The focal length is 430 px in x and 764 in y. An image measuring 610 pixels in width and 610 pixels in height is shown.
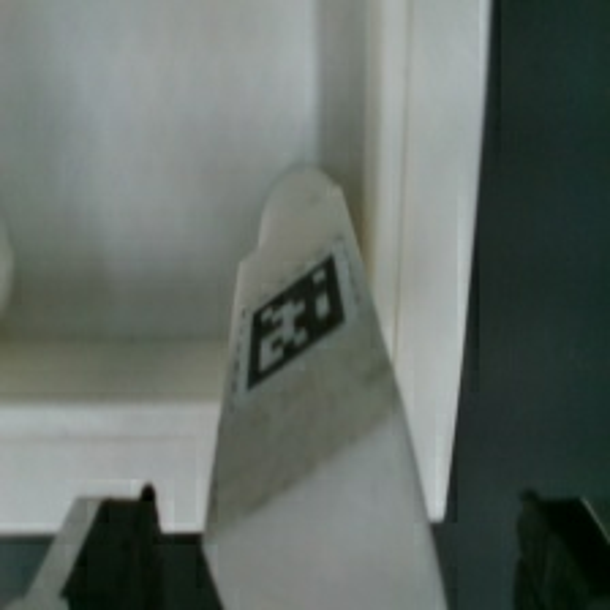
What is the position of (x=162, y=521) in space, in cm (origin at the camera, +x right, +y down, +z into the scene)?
(-4.7, 4.0, 13.8)

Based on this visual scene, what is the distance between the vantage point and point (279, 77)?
13.6 cm

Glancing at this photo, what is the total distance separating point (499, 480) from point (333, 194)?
0.347 ft

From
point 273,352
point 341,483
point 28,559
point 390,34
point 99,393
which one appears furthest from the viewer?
point 28,559

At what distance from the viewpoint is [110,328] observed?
150mm

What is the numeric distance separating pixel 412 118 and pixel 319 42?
35mm

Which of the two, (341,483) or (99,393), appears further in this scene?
(99,393)

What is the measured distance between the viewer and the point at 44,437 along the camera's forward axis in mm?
130

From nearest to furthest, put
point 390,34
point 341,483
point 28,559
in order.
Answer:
1. point 341,483
2. point 390,34
3. point 28,559

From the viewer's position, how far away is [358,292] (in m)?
0.083

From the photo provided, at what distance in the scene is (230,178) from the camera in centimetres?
14.2

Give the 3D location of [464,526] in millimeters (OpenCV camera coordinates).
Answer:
(65, 54, 181)

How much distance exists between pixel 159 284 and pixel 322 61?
6.9 cm

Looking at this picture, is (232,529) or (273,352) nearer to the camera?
(232,529)

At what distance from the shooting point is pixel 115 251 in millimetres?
145

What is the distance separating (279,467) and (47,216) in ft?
0.381

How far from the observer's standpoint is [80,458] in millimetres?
132

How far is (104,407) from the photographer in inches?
5.09

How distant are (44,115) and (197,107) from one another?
4.7cm

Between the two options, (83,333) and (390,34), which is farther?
(83,333)

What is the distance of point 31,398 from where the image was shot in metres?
0.132

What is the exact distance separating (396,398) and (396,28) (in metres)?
0.069

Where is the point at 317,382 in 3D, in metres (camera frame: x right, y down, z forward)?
(0.001, 0.008, 0.072)
